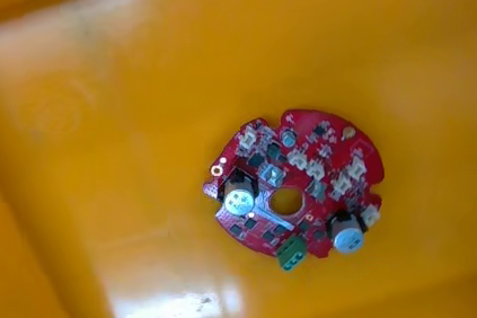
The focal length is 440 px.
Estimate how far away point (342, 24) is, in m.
0.21
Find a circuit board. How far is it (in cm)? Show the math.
Location: (329, 166)
Opposite edges: (209, 178), (371, 186)
Apparent span = √((371 - 209)² + (186 - 178)²) = 162 px
Physical span ≈ 8.5 cm
Distance = focal length × physical span / apparent span = 440 × 8.5 / 162 = 23.1 cm
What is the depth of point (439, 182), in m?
0.25
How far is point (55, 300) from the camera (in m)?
0.27
